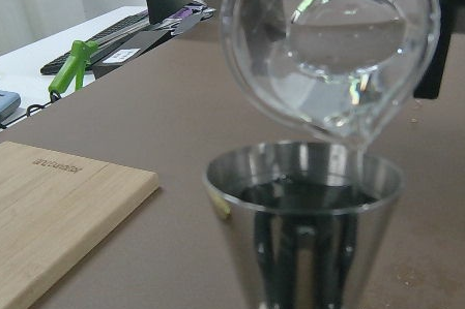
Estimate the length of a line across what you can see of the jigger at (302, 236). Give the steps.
Physical size ≈ 3.4 cm
Edge pixels: (225, 236), (382, 236)
Apparent size = 382 - 225 = 157 px
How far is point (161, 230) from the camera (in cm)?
42.5
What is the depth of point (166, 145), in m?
0.567
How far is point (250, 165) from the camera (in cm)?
13.2
